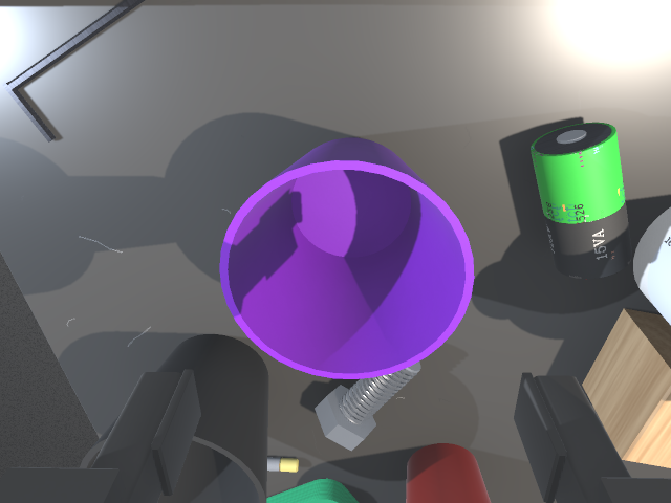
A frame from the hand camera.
1. What distance separates the cup at (347, 264) from the surface at (44, 47)? In meters, please.
0.168 m
2. What depth would a depth sensor at the camera report for the battery at (583, 199)? In meters, please.
0.209 m
3. Is it the bolt at (359, 405) or the hex key at (60, 55) that's farther from the camera?
The bolt
4. Estimate the distance from the camera to the cup at (347, 264). In meters, please.
0.256 m
5. Check: the surface at (163, 235) nearer than 0.16 m to camera? Write 1 for yes and 0 for no.
0
6. Not the pixel distance, the real one: how far is the surface at (163, 235) from the hex key at (60, 55)? In meters, please.
0.093 m
7. Give an estimate of the distance between the bolt at (359, 405) and the battery at (583, 199). In meters, please.
0.156 m
